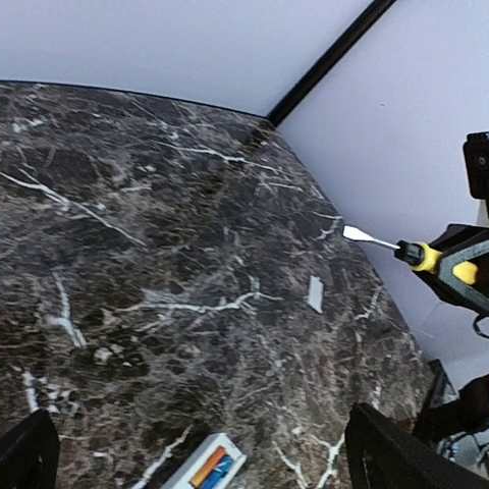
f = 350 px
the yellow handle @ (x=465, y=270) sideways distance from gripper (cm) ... right 19.5
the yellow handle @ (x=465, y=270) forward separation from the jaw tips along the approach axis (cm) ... 11.8
